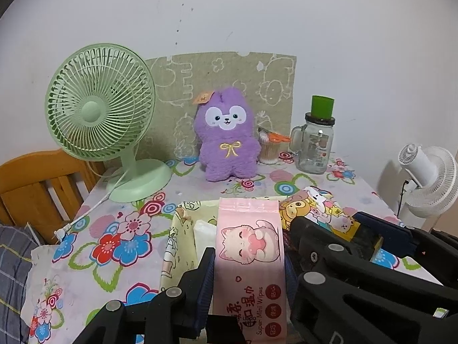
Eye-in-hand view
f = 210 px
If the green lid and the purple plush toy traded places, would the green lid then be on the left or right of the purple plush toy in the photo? left
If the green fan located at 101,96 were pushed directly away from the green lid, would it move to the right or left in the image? left
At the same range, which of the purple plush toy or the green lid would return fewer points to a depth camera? the green lid
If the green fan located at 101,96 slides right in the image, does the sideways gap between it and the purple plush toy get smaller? yes
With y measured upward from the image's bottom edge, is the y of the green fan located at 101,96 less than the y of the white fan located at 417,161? no
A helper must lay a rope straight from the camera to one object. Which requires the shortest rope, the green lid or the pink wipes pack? the pink wipes pack
